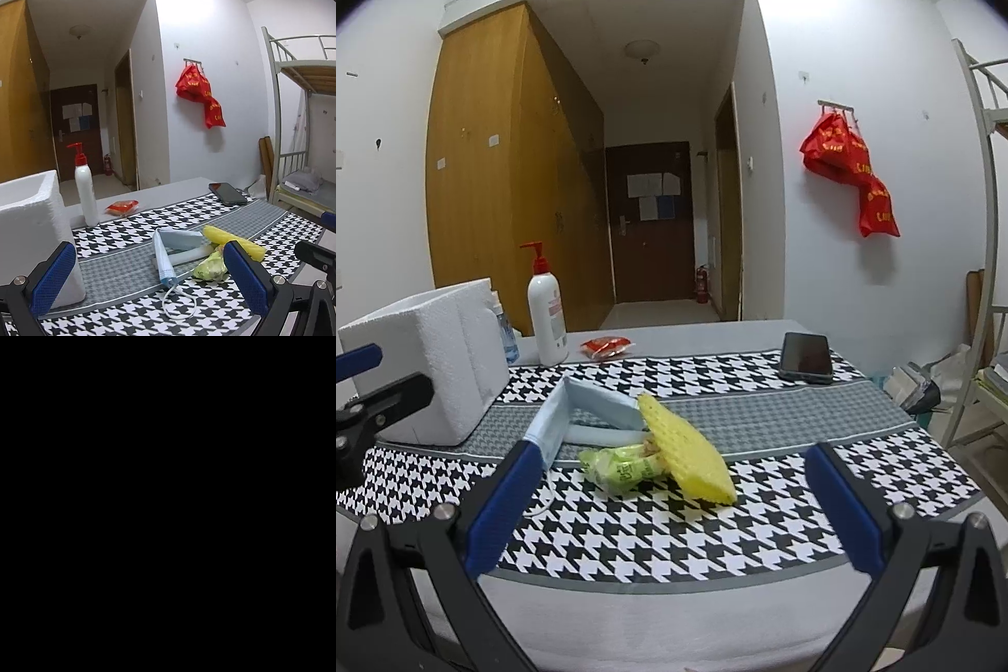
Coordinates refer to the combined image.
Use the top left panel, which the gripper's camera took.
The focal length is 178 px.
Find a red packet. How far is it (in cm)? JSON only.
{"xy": [123, 206], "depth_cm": 45.8}
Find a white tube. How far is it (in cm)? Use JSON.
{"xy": [188, 253], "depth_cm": 28.8}
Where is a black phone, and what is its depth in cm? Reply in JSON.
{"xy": [227, 194], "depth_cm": 50.9}
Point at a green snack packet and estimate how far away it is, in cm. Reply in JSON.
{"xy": [209, 267], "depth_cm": 23.0}
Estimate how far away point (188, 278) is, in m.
0.247
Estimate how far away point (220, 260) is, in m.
0.228
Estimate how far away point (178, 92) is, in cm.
129.0
